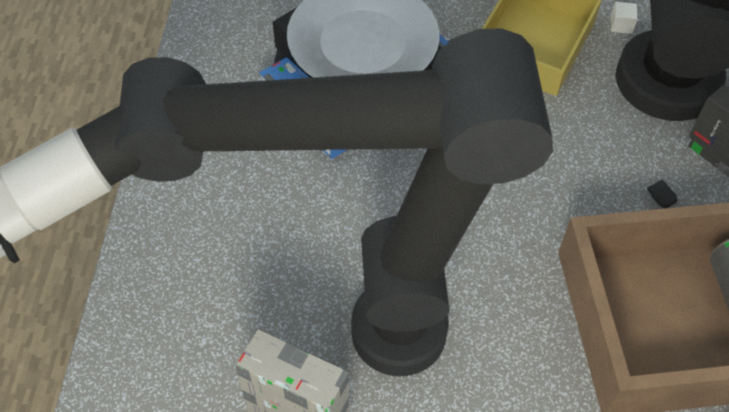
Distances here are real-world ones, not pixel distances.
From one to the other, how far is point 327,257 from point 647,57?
0.481 m

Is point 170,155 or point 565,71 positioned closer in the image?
point 170,155

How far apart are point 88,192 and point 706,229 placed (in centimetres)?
66.1

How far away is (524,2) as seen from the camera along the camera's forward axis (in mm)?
1273

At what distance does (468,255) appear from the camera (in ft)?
3.453

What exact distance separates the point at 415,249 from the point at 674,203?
0.440 meters

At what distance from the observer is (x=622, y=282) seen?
1031mm

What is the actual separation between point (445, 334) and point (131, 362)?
336 millimetres

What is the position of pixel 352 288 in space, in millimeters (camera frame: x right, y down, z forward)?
(-14, 93, 1027)

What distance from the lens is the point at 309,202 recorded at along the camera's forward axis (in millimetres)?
1090

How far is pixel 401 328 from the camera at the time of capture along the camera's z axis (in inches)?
34.99

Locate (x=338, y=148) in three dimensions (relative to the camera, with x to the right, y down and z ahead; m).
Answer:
(-0.021, -0.047, 0.740)

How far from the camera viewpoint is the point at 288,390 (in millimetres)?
775

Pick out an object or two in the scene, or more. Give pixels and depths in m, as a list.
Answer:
- cube (623,17): 1.223 m
- plate (362,36): 1.129 m

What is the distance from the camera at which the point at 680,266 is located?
1043 millimetres

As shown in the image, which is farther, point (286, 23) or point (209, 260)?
point (286, 23)

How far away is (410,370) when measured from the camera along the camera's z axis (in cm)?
95.5

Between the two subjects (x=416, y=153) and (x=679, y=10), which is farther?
(x=416, y=153)
